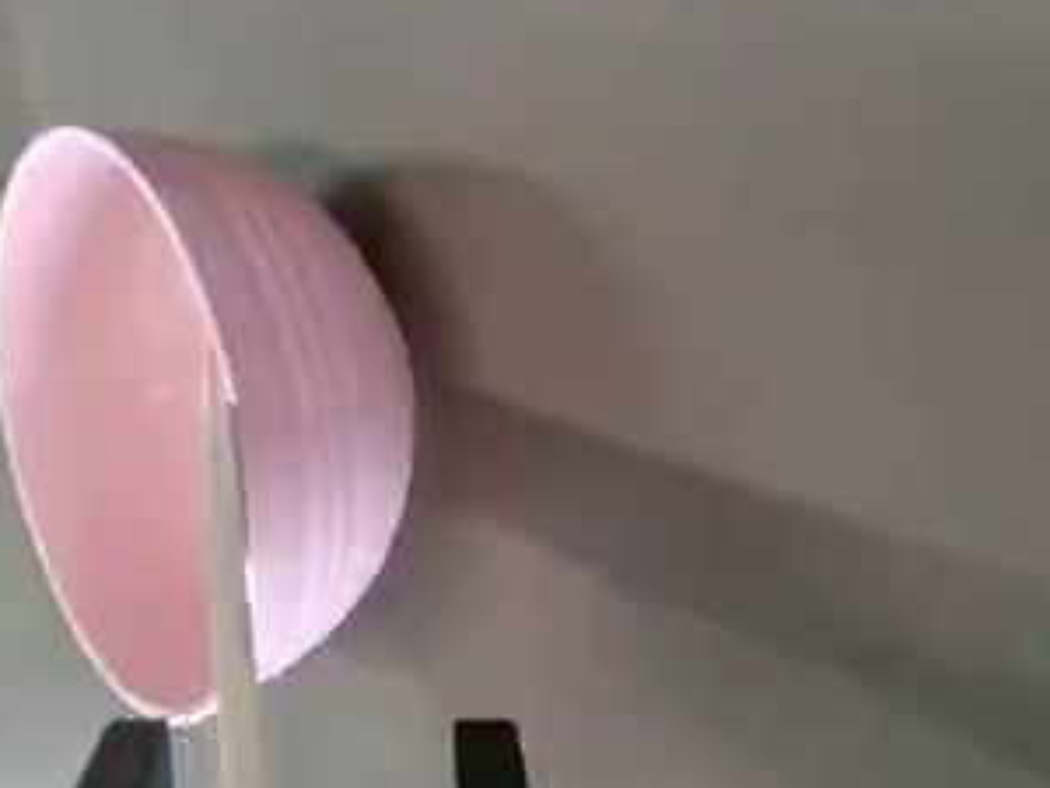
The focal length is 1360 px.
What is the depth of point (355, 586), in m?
0.255
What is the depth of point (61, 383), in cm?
31.9
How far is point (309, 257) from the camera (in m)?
0.247
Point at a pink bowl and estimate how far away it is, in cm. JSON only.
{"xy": [257, 292], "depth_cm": 23.1}
